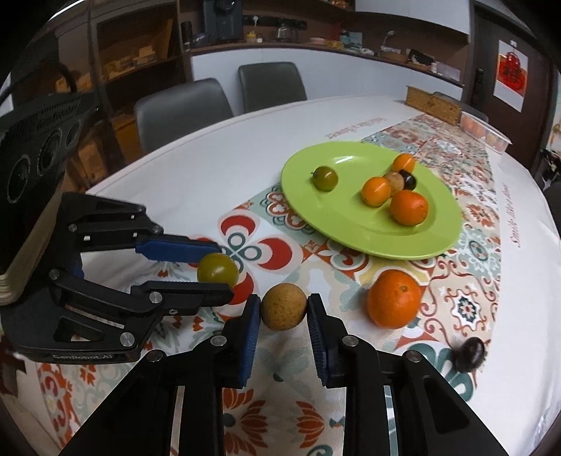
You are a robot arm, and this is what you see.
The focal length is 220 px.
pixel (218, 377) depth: 0.062 meters.
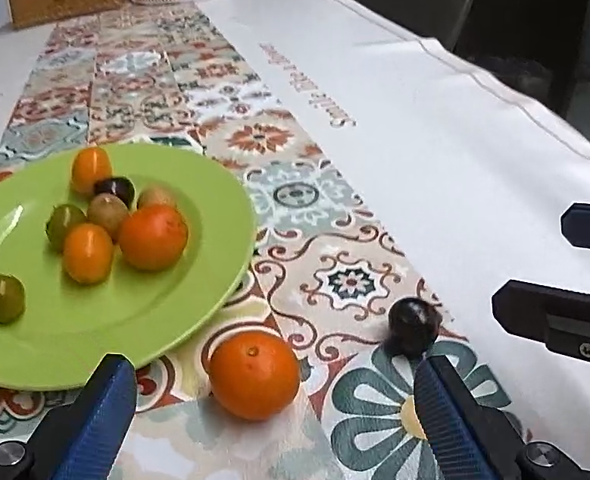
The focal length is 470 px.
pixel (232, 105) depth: 0.450 meters.
